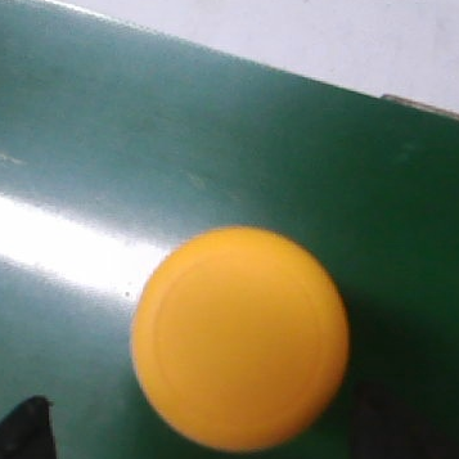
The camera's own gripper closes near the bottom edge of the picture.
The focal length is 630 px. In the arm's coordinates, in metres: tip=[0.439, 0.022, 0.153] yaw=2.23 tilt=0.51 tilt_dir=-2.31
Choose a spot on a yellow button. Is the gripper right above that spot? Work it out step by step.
Yellow button: at (242, 336)
Going straight down, the gripper lands at: (207, 439)
Error right in the image ≈ 0.008 m
Error up in the image ≈ 0.018 m
Image right, in the arm's axes = (cos(yaw), sin(yaw)) = (cos(2.23), sin(2.23)) = (-0.612, 0.790)
Image up, in the arm's axes = (-sin(yaw), cos(yaw)) = (-0.790, -0.612)
Move = error right × image right + error up × image up = 0.008 × (-0.612, 0.790) + 0.018 × (-0.790, -0.612) = (-0.019, -0.005) m
Target = tip + move = (0.439, 0.022) + (-0.019, -0.005) = (0.420, 0.017) m
Distance to move = √((-0.019)² + (-0.005)²) = 0.01965 m
Lined up (within 0.02 m)? 0.01965 < 0.02, so yes
